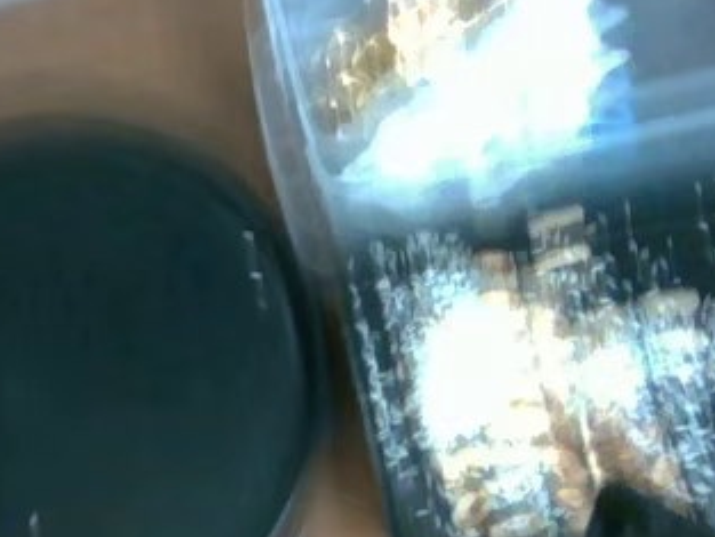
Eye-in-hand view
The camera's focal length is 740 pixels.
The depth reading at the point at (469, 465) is 404 millimeters.
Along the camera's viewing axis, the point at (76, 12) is 522 millimeters out.
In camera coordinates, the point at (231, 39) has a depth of 512 millimeters.
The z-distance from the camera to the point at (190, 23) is 518 millimeters.
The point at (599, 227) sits 457 millimeters from the camera.
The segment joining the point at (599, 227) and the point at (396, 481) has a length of 188 millimeters.
